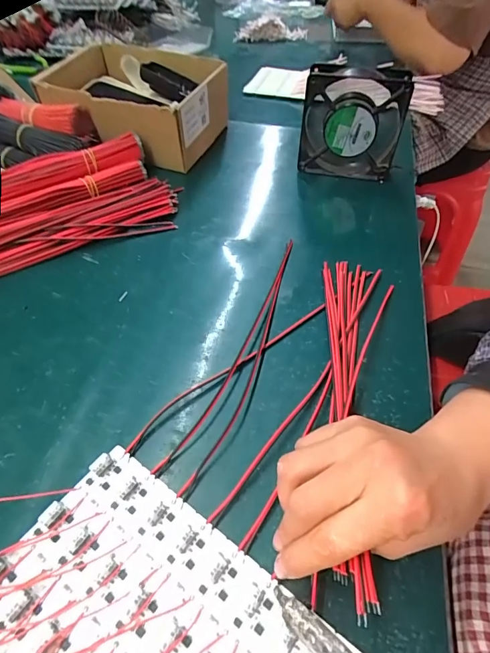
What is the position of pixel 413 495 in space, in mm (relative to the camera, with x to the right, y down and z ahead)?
(81, 81, 188)

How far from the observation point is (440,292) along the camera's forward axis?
70.3 cm

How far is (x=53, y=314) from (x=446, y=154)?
3.115ft

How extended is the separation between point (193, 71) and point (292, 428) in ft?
1.748

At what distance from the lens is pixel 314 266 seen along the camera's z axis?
421 mm

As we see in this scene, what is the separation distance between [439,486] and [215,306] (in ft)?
0.792

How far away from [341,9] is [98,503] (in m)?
1.248

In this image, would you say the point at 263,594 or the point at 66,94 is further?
the point at 66,94

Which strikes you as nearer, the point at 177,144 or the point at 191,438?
the point at 191,438

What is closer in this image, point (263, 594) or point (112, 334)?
point (263, 594)

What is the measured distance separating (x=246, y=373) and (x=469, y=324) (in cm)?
40.7

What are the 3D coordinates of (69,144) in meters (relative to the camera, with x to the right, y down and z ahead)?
(-0.219, -0.228, 0.493)

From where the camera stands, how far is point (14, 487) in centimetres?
26.5

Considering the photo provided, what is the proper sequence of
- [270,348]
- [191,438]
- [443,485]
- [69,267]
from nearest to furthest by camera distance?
1. [443,485]
2. [191,438]
3. [270,348]
4. [69,267]

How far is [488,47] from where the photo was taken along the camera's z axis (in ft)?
2.566

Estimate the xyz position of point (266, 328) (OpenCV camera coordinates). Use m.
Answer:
(0.020, 0.002, 0.358)

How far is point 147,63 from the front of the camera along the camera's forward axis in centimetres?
58.3

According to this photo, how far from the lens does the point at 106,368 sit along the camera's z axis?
0.330 m

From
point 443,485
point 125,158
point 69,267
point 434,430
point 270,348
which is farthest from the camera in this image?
point 125,158

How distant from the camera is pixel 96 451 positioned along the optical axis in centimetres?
28.2

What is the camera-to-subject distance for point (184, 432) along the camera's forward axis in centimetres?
29.3

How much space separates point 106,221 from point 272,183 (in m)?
0.218

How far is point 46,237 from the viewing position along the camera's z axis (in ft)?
1.359
